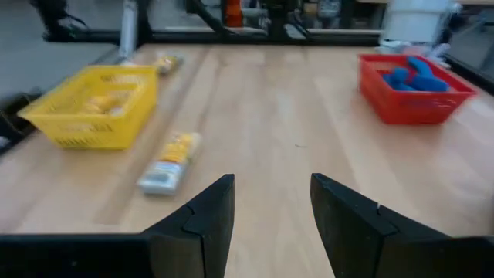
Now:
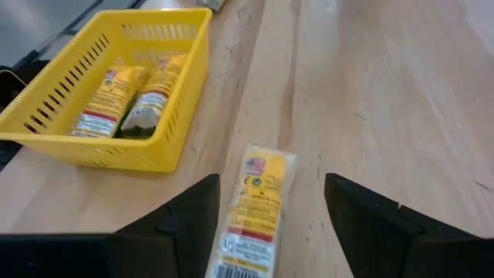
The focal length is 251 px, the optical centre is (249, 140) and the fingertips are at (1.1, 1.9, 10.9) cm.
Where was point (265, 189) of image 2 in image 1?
[179, 144]
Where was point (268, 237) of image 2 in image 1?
[176, 162]
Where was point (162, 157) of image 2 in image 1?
[122, 134]
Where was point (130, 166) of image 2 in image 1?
[99, 143]
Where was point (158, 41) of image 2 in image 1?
[123, 84]
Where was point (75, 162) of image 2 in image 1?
[63, 143]
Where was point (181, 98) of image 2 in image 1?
[136, 106]
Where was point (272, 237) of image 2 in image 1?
[178, 162]
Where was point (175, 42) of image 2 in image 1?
[134, 86]
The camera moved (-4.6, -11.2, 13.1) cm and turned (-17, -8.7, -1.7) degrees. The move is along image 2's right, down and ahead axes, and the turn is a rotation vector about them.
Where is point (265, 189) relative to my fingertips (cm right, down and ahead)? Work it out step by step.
In image 1: (179, 144)
Lens distortion: small
With the camera's turn undone = (179, 144) rotated by (17, 8.7, 1.7) degrees = (218, 67)
Shift in y = 67 - 189 = -122 px
Pixels from centre = 67 - 140 = -73 px
Depth = (focal length · move down - pixels from centre · move ahead) / shift = (251 · (-11.2) - (-73) · 13.1) / (-122) = (-2811.2 - (-956.3)) / (-122) = -1854.9 / (-122) = 15.2 cm
Right of the camera = (x - centre x) · depth / focal length = (265 - 249) · 15.2 / 251 = 1.0 cm
Down from the camera = (y - centre y) · depth / focal length = (189 - 140) · 15.2 / 251 = 3.0 cm
Offset = (right, down, depth) - fingertips = (1.0, 3.0, 15.2) - (1.1, 1.9, 10.9) = (-0.1, 1.1, 4.3) cm
Between the fingers? no
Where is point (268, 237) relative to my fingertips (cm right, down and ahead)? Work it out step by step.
In image 1: (176, 162)
Lens distortion: small
With the camera's turn undone = (176, 162) rotated by (17, 8.7, 1.7) degrees = (216, 85)
Shift in y = 85 - 237 = -152 px
Pixels from centre = 85 - 140 = -55 px
Depth = (focal length · move down - pixels from centre · move ahead) / shift = (251 · (-11.2) - (-55) · 13.1) / (-152) = (-2811.2 - (-720.5)) / (-152) = -2090.7 / (-152) = 13.8 cm
Right of the camera = (x - centre x) · depth / focal length = (268 - 249) · 13.8 / 251 = 1.0 cm
Down from the camera = (y - centre y) · depth / focal length = (237 - 140) · 13.8 / 251 = 5.3 cm
Offset = (right, down, depth) - fingertips = (1.0, 5.3, 13.8) - (1.1, 1.9, 10.9) = (-0.1, 3.4, 2.9) cm
Between the fingers? no
